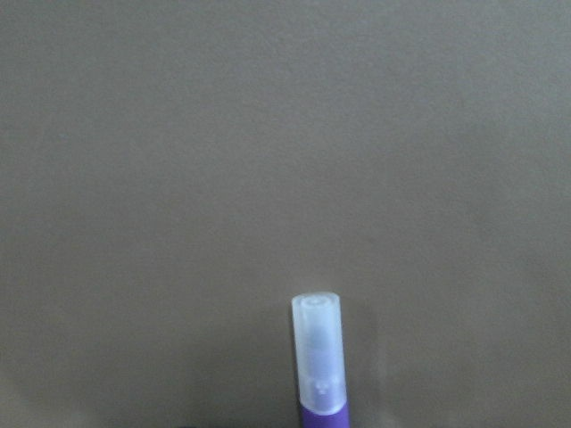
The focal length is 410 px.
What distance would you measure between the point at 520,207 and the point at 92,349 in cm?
15.4

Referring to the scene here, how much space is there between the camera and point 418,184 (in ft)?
0.452

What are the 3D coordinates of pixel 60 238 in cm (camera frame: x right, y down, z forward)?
(-7.5, 0.9, 13.6)

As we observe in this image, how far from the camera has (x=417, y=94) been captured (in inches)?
5.28

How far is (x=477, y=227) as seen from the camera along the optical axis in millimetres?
140

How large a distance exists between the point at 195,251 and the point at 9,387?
81 millimetres

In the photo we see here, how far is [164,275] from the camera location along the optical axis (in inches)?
5.45

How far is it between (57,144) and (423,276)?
0.129m

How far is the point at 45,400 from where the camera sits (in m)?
0.142

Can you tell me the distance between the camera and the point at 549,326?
14.6 centimetres

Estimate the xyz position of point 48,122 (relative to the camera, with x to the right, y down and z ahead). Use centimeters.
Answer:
(-7.6, -2.9, 13.1)

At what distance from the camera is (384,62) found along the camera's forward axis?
5.22 inches

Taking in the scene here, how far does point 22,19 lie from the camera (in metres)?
0.127

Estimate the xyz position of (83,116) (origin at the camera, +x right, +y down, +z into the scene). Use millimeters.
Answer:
(-65, -31, 131)

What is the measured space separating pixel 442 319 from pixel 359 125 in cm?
7.3

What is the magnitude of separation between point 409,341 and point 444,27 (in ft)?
0.347

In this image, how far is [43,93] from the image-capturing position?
0.426 ft

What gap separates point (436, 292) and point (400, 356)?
0.026 meters
